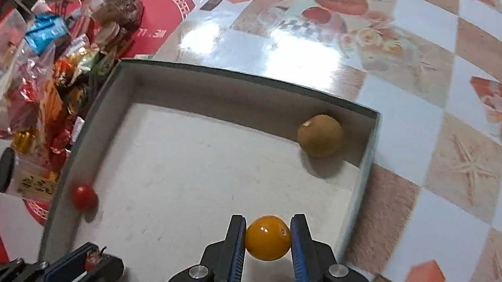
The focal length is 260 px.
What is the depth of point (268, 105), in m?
0.168
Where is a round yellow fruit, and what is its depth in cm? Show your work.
Position in the image: (268, 238)
Opposite edges: (268, 215), (268, 261)
Size in pixels = 261 − 215 = 46 px
Actual size ≈ 2.0 cm
Distance = focal length × actual size / size in pixels = 260 × 2.0 / 46 = 11.3 cm
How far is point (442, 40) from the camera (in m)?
0.168
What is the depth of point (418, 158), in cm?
14.8
